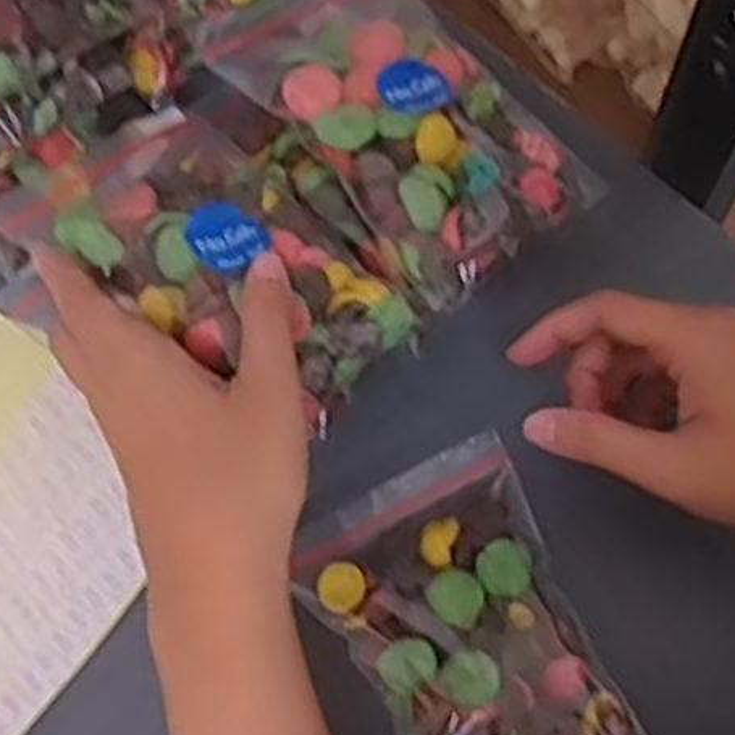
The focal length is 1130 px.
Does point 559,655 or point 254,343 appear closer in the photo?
point 254,343

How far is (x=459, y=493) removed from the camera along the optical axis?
16.93 inches

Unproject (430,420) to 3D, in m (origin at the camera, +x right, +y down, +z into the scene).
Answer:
(0.025, 0.021, 0.449)

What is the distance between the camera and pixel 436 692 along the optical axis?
0.390 meters

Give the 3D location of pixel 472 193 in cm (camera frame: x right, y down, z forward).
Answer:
(3.9, -6.4, 42.5)

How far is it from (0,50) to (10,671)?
22.9cm

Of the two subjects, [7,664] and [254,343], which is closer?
[254,343]

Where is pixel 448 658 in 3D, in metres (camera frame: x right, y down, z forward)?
(0.028, 0.102, 0.392)

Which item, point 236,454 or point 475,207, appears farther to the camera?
point 475,207

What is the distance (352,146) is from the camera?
0.426m

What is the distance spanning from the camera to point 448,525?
0.418 meters

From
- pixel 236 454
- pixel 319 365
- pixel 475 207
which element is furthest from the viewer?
pixel 475 207

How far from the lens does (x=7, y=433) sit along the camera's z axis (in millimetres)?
458

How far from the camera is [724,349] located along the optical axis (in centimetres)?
36.8

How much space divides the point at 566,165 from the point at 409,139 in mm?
64

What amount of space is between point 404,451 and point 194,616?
0.143 m

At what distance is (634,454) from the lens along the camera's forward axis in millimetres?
369

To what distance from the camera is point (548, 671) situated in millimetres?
396

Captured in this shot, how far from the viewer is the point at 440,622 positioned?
399mm

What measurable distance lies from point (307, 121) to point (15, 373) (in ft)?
0.512

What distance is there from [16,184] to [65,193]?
0.019m

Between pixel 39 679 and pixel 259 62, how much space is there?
0.824ft

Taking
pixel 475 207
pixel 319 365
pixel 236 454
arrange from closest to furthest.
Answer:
1. pixel 236 454
2. pixel 319 365
3. pixel 475 207
